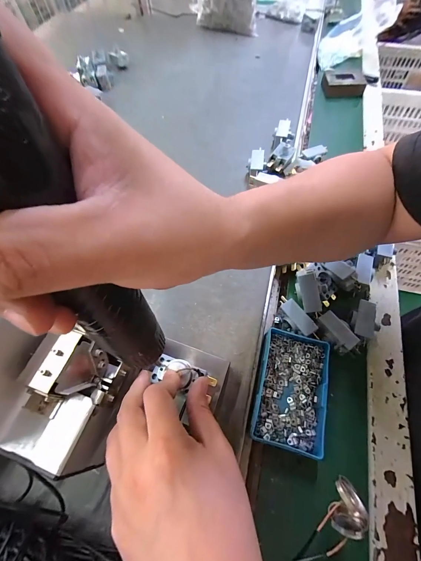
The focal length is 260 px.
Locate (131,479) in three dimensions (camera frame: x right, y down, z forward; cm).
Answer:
(-4.8, 12.1, 15.9)

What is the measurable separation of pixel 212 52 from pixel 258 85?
0.606ft

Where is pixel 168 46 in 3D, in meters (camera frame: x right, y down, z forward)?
(-0.108, -0.595, 0.664)

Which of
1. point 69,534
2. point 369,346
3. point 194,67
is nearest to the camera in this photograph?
point 69,534

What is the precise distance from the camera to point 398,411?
0.911 feet

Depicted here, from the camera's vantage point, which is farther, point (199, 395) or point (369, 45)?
point (369, 45)

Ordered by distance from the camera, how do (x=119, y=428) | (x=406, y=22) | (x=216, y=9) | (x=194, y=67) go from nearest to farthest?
(x=119, y=428) → (x=194, y=67) → (x=216, y=9) → (x=406, y=22)

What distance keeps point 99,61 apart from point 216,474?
79.0 centimetres

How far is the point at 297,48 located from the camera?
0.61m

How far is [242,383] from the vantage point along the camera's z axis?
0.27m

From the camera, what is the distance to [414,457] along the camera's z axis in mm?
260

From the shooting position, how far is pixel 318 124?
0.60 m

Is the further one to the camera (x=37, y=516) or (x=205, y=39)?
(x=205, y=39)

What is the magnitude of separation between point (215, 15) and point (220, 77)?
0.830 feet

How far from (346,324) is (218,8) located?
31.38 inches

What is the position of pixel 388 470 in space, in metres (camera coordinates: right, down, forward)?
(0.173, 0.184, 0.253)

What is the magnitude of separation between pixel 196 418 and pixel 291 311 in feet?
0.58

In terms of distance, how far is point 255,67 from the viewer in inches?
22.52

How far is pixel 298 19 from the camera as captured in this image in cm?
66.7

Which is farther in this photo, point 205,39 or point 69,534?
point 205,39

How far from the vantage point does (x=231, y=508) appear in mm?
154

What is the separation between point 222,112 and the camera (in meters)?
0.49

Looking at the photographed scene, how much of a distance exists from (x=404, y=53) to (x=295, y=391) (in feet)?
4.44
